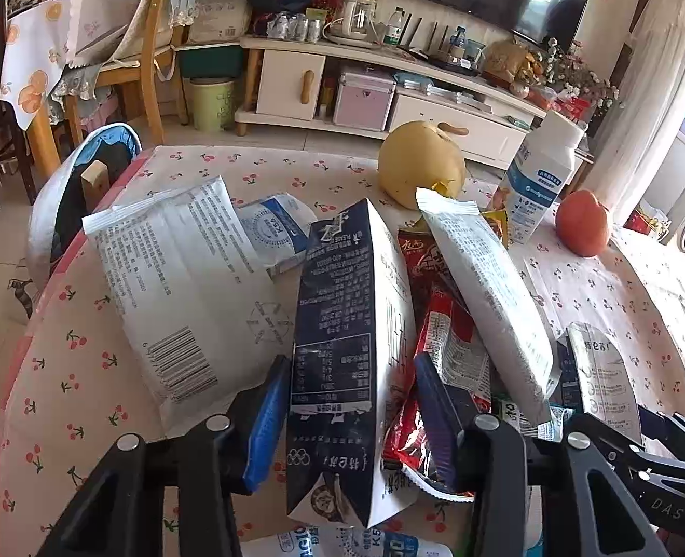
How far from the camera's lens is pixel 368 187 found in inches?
11.62

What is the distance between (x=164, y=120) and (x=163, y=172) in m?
1.412

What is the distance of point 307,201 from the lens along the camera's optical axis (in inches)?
10.47

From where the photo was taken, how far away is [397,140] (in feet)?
0.817

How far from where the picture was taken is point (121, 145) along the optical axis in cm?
32.9

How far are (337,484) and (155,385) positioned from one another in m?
0.097

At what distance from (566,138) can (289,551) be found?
13.20 inches

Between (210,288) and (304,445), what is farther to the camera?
(210,288)

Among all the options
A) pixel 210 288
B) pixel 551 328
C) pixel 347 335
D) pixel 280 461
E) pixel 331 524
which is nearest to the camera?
pixel 331 524

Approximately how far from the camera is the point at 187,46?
0.949 meters

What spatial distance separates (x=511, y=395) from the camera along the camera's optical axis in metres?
0.132

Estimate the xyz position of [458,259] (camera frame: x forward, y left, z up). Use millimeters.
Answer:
(143, -55, 9)

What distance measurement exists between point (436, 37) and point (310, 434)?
166.0 cm

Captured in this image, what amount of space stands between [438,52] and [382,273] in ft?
4.928

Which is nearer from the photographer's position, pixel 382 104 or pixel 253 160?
pixel 253 160

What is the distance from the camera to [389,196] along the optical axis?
0.953 feet

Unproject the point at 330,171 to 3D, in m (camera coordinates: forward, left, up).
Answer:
(0.306, 0.013, 0.107)

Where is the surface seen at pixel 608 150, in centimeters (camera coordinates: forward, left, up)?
(116.3, -143.6, 70.5)

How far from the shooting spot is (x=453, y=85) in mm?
1151

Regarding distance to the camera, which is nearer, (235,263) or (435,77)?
(235,263)

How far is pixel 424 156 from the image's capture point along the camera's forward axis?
240 millimetres

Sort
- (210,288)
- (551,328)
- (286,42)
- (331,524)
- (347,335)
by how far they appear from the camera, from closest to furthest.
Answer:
(331,524)
(347,335)
(210,288)
(551,328)
(286,42)

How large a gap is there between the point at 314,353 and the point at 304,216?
5.03 inches
